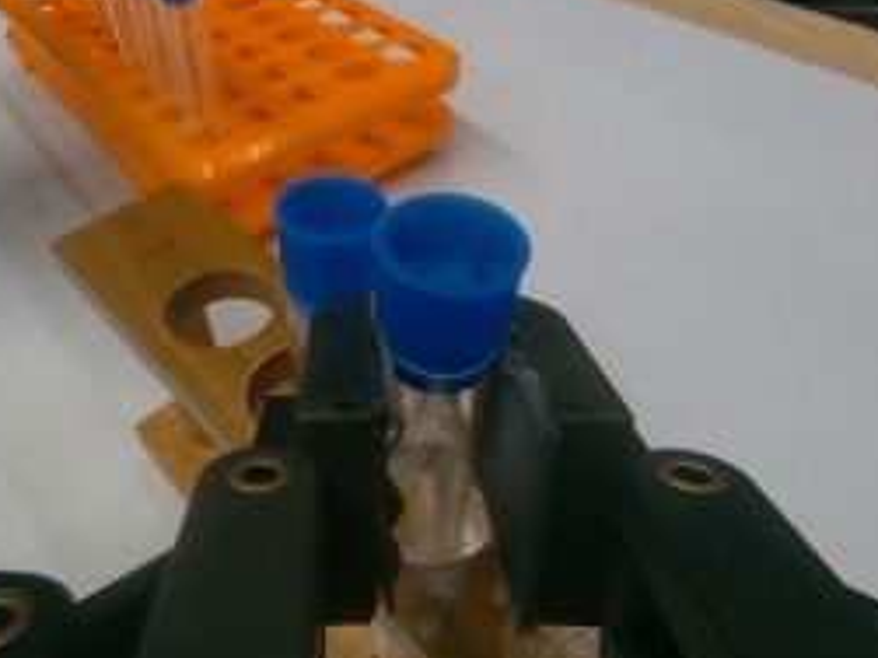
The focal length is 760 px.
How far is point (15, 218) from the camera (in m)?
0.325
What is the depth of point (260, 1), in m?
0.349
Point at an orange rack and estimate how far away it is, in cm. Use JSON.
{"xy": [337, 82], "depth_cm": 29.1}
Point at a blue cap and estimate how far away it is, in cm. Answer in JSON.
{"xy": [452, 246], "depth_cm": 7.8}
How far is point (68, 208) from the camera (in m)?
0.327
